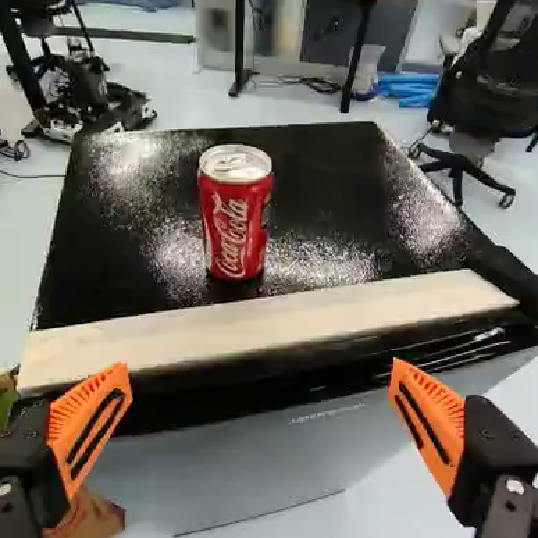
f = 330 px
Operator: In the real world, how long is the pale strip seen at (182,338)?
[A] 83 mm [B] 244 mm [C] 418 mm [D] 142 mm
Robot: C
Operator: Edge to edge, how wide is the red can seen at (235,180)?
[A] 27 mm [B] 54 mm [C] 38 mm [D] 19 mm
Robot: B
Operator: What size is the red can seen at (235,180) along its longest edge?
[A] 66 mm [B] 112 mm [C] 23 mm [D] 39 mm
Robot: B
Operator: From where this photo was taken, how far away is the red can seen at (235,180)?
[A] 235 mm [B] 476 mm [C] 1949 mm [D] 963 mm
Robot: A
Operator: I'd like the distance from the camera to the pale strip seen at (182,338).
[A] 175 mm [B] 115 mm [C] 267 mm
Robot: C
